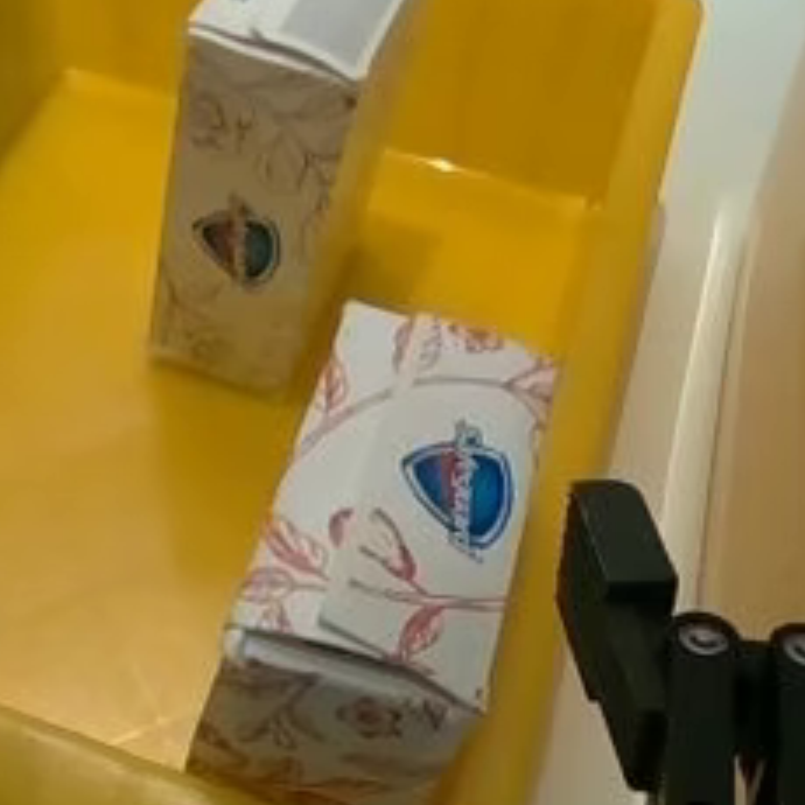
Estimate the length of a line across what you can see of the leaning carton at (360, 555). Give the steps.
Actual span ~ 3.3 cm
Edge pixels: (267, 525), (510, 604)
Span in the image = sqrt((510 - 267)**2 + (604 - 525)**2) = 256 px
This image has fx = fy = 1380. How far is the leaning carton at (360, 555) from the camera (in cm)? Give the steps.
Distance = focal length * actual span / span in the image = 1380 * 3.3 / 256 = 17.8 cm
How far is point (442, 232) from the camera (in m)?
0.364
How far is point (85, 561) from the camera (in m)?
0.300
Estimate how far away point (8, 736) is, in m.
0.204
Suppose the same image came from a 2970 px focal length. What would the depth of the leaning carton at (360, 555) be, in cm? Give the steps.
Distance = focal length * actual span / span in the image = 2970 * 3.3 / 256 = 38.3 cm
